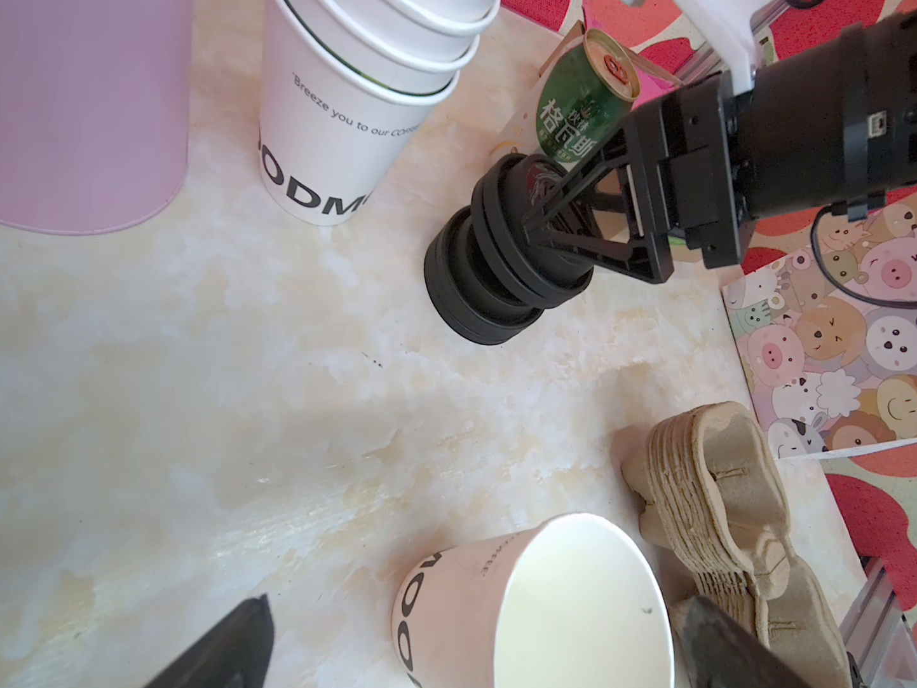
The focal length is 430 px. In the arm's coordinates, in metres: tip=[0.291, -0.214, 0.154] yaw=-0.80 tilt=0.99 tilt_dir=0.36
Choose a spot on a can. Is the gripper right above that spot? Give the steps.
Can: at (593, 88)
Spot straight below the gripper: (315, 594)
Gap right in the image ~ 0.113 m
Gap up in the image ~ 0.284 m
Image right, in the arm's axes = (cos(yaw), sin(yaw)) = (cos(-0.80), sin(-0.80)) = (0.697, -0.717)
Image up, in the arm's axes = (-sin(yaw), cos(yaw)) = (0.717, 0.697)
Move = gap right * image right + gap up * image up = 0.113 * (0.697, -0.717) + 0.284 * (0.717, 0.697) = (0.282, 0.117) m
New position = tip + move = (0.291, -0.214) + (0.282, 0.117) = (0.573, -0.097) m
Distance to move = sqrt(0.282**2 + 0.117**2) = 0.305 m
Lined up (within 0.02 m)? 0.305 >= 0.02, so no
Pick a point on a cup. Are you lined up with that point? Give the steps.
Cup: at (563, 685)
Spot straight below the gripper: (315, 594)
Gap right in the image ~ 0.101 m
Gap up in the image ~ -0.035 m
Image right, in the arm's axes = (cos(yaw), sin(yaw)) = (cos(-0.80), sin(-0.80)) = (0.697, -0.717)
Image up, in the arm's axes = (-sin(yaw), cos(yaw)) = (0.717, 0.697)
Move = gap right * image right + gap up * image up = 0.101 * (0.697, -0.717) + (-0.035) * (0.717, 0.697) = (0.045, -0.097) m
New position = tip + move = (0.291, -0.214) + (0.045, -0.097) = (0.336, -0.311) m
Distance to move = sqrt(0.045**2 + (-0.097)**2) = 0.107 m
Lined up (within 0.02 m)? 0.107 >= 0.02, so no
